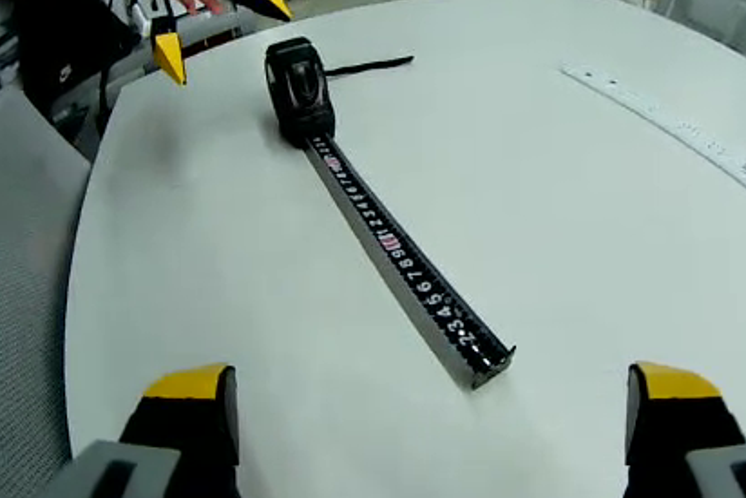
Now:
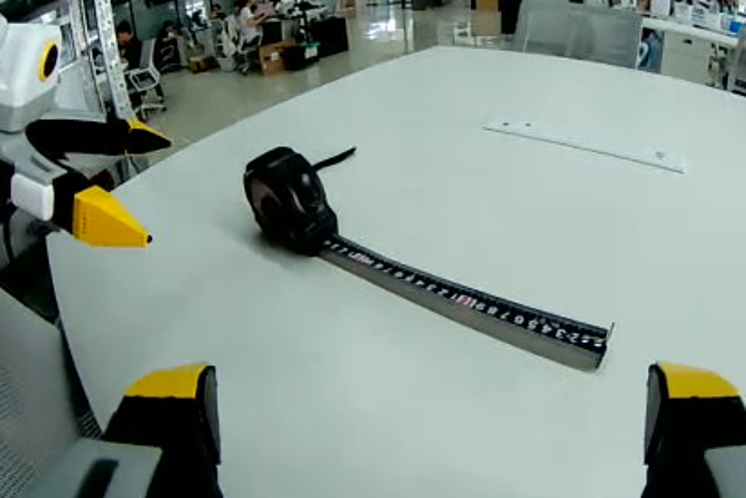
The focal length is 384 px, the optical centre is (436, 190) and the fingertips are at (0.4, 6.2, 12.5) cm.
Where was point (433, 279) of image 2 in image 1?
[377, 206]
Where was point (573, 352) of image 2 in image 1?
[454, 354]
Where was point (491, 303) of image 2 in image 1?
[411, 254]
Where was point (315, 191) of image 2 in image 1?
[309, 83]
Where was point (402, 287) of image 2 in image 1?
[346, 203]
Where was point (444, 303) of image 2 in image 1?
[369, 235]
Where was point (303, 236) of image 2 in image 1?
[293, 126]
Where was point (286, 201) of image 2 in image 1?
[284, 88]
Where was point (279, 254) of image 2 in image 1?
[276, 138]
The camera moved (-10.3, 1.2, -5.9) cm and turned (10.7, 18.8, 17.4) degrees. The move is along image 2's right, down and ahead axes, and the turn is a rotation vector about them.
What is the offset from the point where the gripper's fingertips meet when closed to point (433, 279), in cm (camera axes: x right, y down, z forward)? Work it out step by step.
Same point in image 1: (377, 206)
Lens distortion: small
With the camera's turn undone = (377, 206) rotated by (-10.7, -18.8, -17.4) degrees = (254, 326)
Disparity in x = 254 - 433 = -179 px
Pixels from centre = 254 - 436 = -182 px
Depth = (focal length * move right - pixels from centre * move ahead) / disparity = (384 * (-10.3) - (-182) * (-5.9)) / (-179) = (-3955.2 - 1073.8) / (-179) = -5029 / (-179) = 28.1 cm
Right of the camera = (x - centre x) * depth / focal length = (433 - 436) * 28.1 / 384 = -0.2 cm
Down from the camera = (y - centre y) * depth / focal length = (279 - 190) * 28.1 / 384 = 6.5 cm
From the fingertips = (right, down, depth) - fingertips = (-0.2, 6.5, 28.1) - (0.4, 6.2, 12.5) = (-0.6, 0.3, 15.6) cm
Between the fingers? no
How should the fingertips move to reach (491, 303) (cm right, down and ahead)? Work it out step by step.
Same point in image 1: (411, 254)
Lens distortion: small
With the camera's turn undone = (411, 254) rotated by (-10.7, -18.8, -17.4) degrees = (309, 364)
Disparity in x = 309 - 491 = -182 px
Pixels from centre = 309 - 436 = -127 px
Depth = (focal length * move right - pixels from centre * move ahead) / disparity = (384 * (-10.3) - (-127) * (-5.9)) / (-182) = (-3955.2 - 749.3) / (-182) = -4704.5 / (-182) = 25.8 cm
Right of the camera ~ 3.8 cm
Down from the camera ~ 7.9 cm
From the fingertips = (right, down, depth) - fingertips = (3.8, 7.9, 25.8) - (0.4, 6.2, 12.5) = (3.4, 1.7, 13.3) cm
Between the fingers? no
